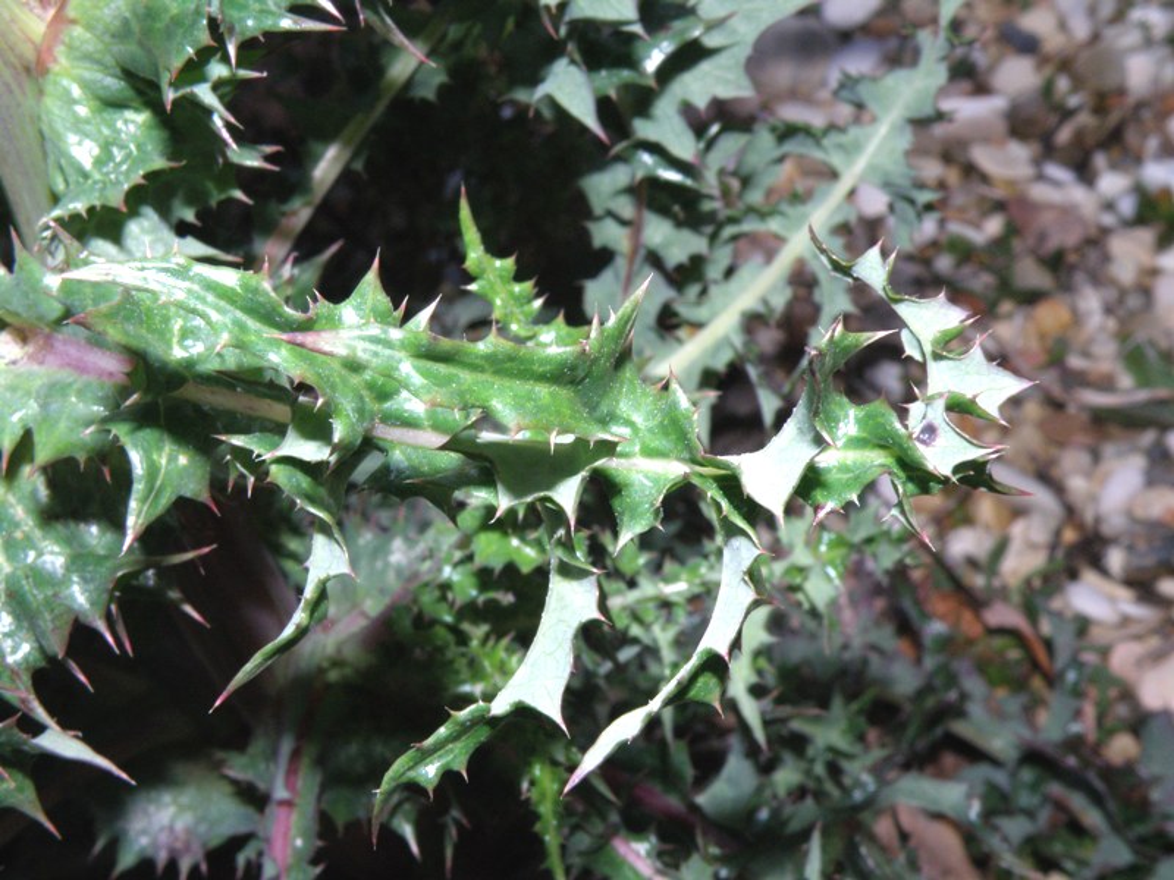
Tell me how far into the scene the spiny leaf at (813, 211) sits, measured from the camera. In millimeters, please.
423 millimetres.
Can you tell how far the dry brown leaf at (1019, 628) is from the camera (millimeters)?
508 millimetres.
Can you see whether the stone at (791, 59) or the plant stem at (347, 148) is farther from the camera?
The stone.
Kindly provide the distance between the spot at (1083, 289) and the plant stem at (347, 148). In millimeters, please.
298 millimetres.
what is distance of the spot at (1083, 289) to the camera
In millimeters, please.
587 millimetres.
